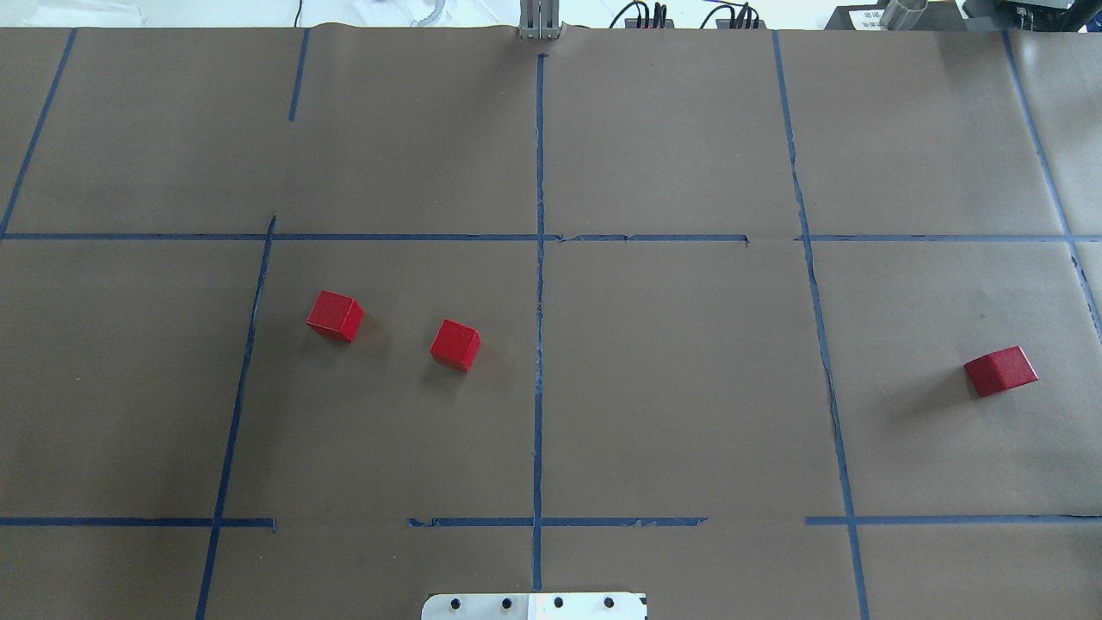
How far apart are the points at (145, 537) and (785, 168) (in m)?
1.022
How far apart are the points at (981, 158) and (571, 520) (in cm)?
84.5
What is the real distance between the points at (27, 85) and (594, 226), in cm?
95.4
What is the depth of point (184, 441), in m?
0.790
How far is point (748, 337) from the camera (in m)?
0.851
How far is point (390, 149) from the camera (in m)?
0.950
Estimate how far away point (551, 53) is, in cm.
102.1
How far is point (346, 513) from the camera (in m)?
0.761
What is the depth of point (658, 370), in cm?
82.7
